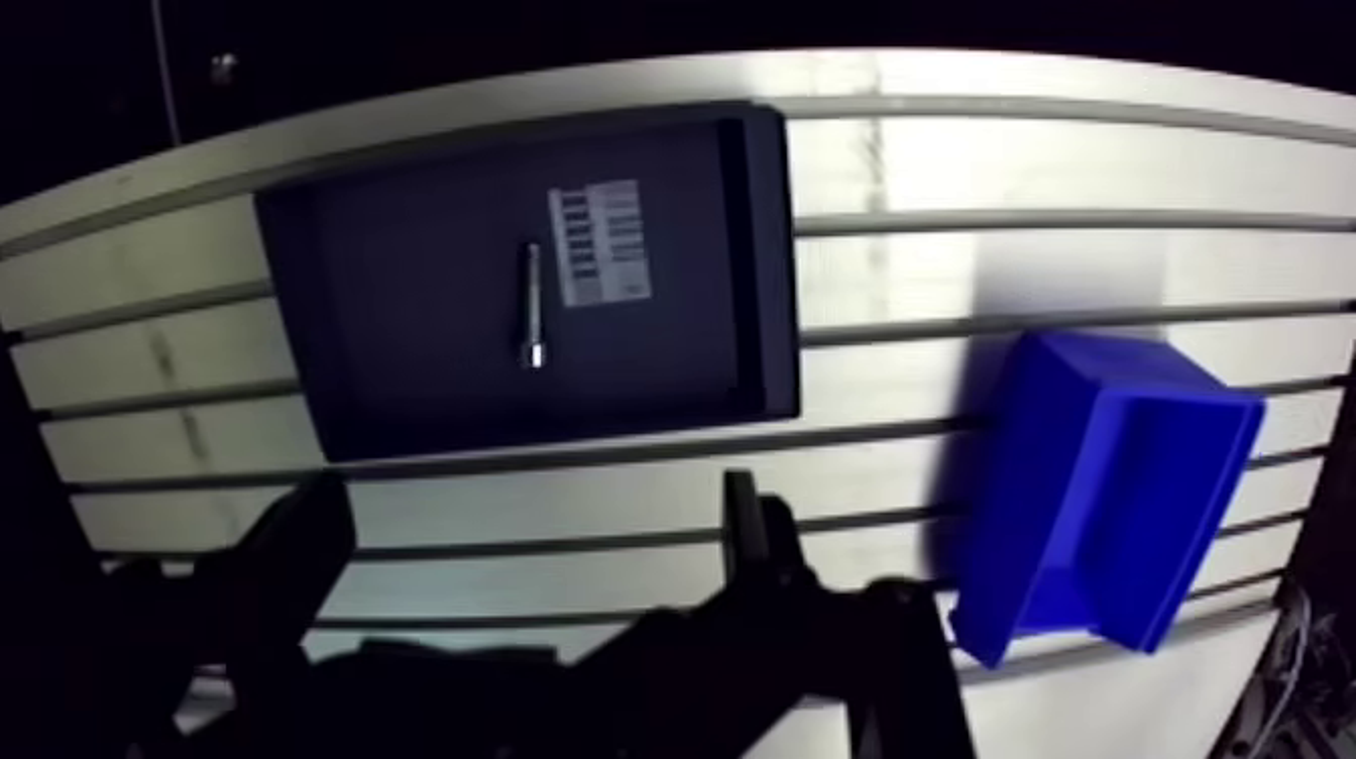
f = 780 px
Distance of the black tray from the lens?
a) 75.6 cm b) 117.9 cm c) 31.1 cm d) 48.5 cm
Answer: c
